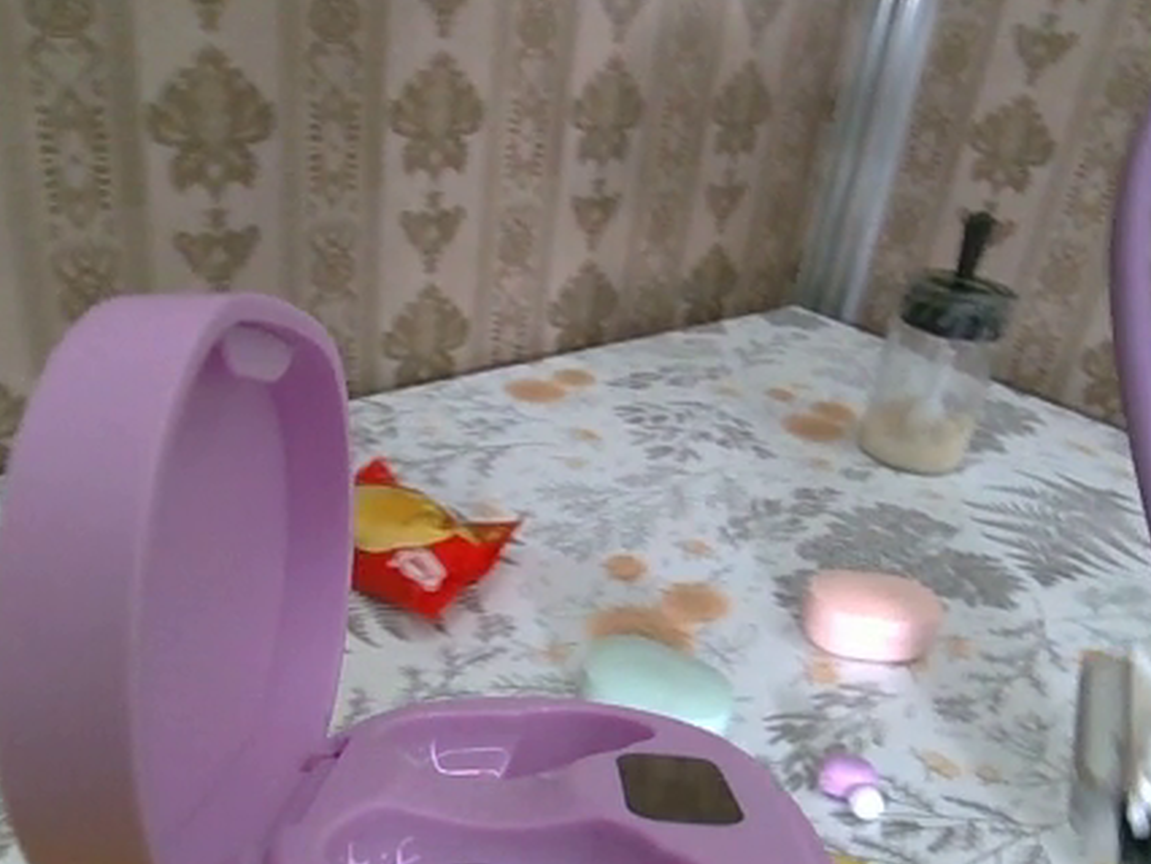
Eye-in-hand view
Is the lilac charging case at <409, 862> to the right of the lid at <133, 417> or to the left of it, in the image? Right.
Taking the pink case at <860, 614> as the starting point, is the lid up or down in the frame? Up.
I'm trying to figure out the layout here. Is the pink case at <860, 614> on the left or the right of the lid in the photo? Right.
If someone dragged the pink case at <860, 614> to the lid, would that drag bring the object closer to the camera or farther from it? Closer.
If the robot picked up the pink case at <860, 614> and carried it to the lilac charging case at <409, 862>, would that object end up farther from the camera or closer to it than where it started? Closer.
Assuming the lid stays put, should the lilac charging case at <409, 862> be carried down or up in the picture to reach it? Up.
